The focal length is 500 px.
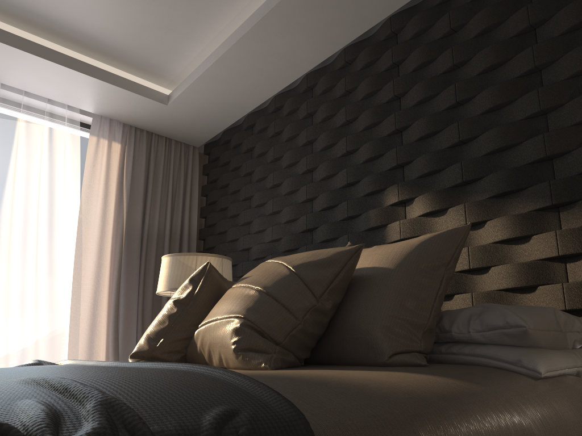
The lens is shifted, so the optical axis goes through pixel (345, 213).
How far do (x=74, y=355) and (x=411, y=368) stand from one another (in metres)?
3.09

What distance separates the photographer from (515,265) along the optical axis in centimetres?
200

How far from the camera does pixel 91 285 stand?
3733 mm

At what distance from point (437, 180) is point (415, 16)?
36.4 inches

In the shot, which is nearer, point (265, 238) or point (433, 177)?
point (433, 177)

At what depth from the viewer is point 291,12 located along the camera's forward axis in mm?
2806

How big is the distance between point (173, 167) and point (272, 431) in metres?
4.04

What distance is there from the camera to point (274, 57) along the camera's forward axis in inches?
128

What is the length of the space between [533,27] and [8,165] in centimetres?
343

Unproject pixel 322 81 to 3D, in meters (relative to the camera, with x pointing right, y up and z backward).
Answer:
(-0.15, 0.86, -3.26)

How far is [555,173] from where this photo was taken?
198cm

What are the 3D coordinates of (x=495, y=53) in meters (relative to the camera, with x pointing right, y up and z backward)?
(0.67, 0.71, -2.24)

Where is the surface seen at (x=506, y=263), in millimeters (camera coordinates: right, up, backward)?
(664, -208, -2072)

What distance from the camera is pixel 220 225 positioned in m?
4.08

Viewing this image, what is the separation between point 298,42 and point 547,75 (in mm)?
1590

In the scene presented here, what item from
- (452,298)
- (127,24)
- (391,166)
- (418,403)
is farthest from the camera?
(127,24)

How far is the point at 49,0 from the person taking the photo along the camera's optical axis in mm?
2946

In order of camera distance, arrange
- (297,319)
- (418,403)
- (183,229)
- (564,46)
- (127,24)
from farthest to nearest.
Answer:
(183,229), (127,24), (564,46), (297,319), (418,403)

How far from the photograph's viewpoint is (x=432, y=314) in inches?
63.2

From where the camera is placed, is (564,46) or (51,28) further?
(51,28)

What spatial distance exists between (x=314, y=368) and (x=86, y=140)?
69.3 feet

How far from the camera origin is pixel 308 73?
341 cm
